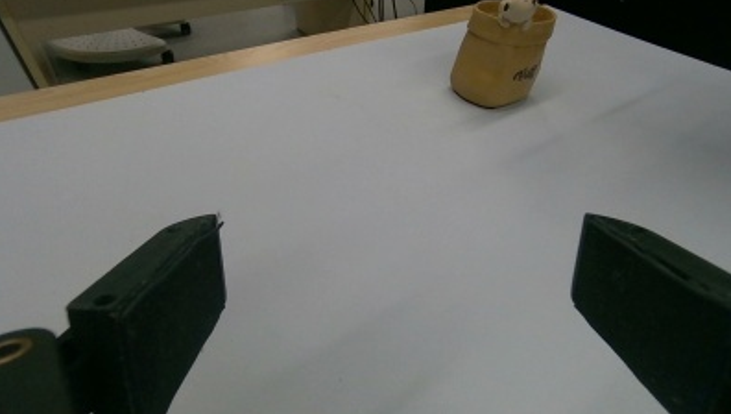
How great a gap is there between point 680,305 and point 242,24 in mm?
2338

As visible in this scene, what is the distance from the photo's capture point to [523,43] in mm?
342

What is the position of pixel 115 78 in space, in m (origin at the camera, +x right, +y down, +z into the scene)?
(-0.269, -0.138, 0.422)

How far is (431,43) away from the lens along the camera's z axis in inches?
19.51

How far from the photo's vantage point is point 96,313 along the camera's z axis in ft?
0.186

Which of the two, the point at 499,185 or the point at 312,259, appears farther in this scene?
the point at 499,185

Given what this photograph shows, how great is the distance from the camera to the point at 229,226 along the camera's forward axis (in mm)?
251

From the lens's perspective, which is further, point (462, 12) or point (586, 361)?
point (462, 12)

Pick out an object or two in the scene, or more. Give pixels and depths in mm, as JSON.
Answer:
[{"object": "holder", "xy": [501, 58], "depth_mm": 350}]

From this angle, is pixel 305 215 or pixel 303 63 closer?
pixel 305 215

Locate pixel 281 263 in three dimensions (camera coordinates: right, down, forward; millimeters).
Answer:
(-49, 33, 233)

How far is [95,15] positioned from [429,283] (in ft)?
4.557

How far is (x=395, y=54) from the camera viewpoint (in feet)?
1.521

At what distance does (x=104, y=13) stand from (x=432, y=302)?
55.04 inches

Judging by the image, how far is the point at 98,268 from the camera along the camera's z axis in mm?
221

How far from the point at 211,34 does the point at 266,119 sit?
1.929m

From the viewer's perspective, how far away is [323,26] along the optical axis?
1.884 metres

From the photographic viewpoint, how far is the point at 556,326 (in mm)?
214
